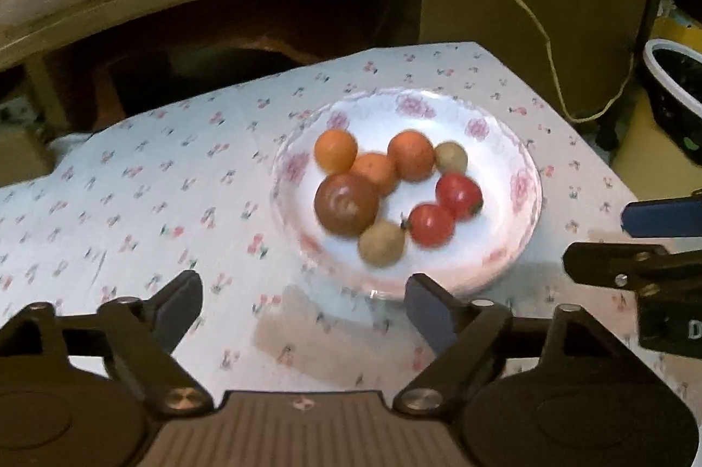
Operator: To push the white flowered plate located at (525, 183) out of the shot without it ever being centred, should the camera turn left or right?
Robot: Left
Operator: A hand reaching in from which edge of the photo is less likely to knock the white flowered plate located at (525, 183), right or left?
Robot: Left
